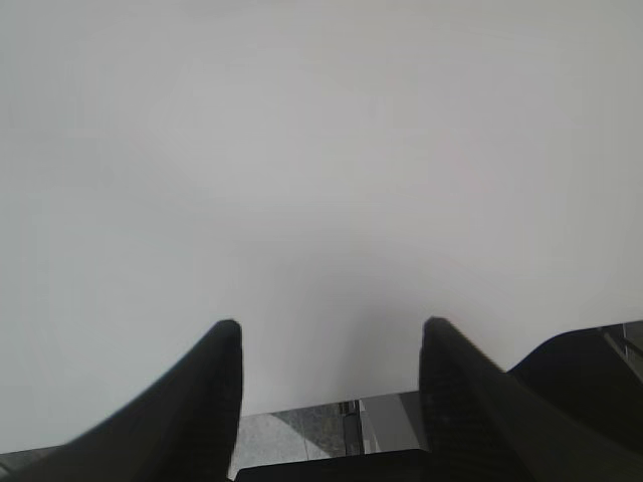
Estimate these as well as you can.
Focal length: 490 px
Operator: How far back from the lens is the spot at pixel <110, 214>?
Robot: 33.8 cm
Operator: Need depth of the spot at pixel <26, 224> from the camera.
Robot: 33.8 cm
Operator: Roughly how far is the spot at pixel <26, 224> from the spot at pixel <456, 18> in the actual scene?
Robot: 32.1 cm
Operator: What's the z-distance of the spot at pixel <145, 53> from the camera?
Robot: 33.6 cm
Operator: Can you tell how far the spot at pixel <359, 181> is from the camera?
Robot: 33.6 cm
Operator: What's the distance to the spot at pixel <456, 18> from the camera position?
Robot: 33.3 cm
